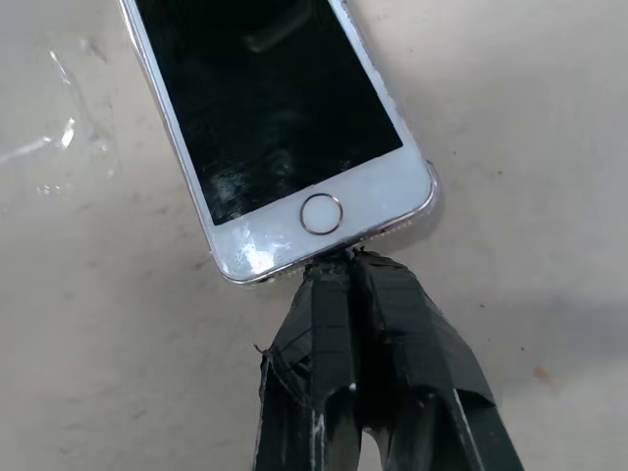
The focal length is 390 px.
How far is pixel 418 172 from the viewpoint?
0.100 metres

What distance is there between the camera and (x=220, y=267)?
0.101m

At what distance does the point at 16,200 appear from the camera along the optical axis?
12.5cm

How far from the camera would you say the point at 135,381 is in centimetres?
11.0

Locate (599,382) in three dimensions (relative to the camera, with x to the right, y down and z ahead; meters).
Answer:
(0.073, 0.037, 0.097)

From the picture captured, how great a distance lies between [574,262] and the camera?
10.1 centimetres

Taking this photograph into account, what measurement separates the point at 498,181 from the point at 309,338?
0.075 meters

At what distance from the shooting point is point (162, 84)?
0.111m

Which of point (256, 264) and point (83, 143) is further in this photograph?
point (83, 143)

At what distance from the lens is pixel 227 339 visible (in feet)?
0.354

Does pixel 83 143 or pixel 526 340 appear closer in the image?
pixel 526 340

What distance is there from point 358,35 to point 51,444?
14.6 centimetres

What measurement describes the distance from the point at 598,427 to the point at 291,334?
8.5 cm

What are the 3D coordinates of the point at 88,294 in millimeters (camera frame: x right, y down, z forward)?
(-67, 18, 116)

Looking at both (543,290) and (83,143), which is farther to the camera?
(83,143)

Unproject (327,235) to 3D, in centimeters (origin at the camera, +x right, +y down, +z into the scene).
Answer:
(0.4, 0.0, 9.8)

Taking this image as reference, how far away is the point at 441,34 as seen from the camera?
0.375 feet

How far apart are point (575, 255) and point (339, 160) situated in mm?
67

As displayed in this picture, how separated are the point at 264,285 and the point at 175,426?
4.7cm

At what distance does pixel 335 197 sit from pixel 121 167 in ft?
0.231

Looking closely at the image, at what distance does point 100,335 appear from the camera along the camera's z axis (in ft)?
0.373
